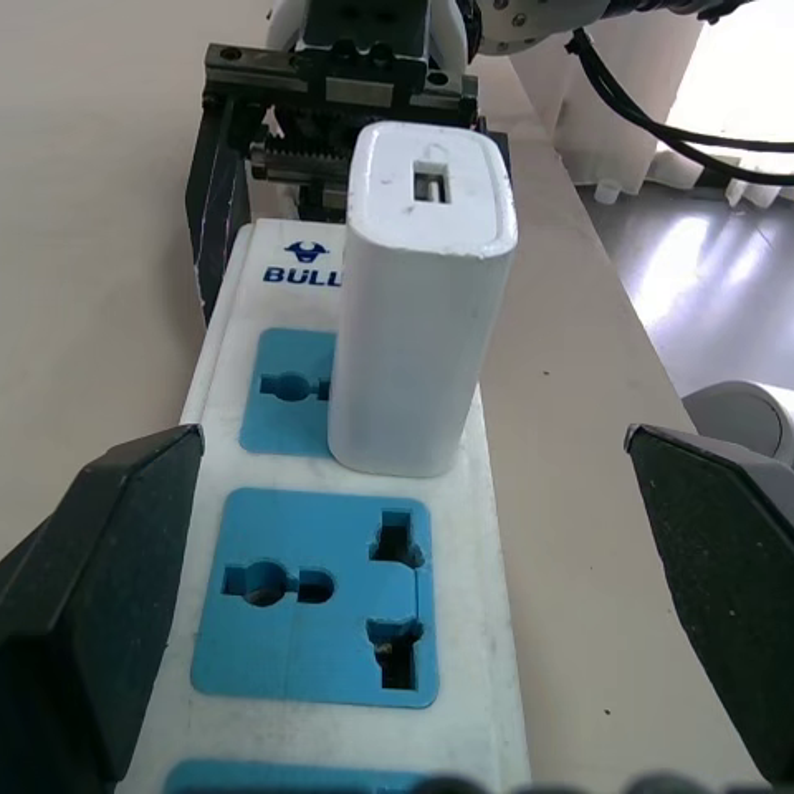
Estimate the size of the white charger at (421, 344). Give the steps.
Real span: about 5.9 cm
Edge pixels: (410, 476), (440, 128)
Span in the image = sqrt((440 - 410)^2 + (476 - 128)^2) = 349 px
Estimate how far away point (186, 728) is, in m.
0.081
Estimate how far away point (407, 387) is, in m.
0.100
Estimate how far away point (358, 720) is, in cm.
8.5
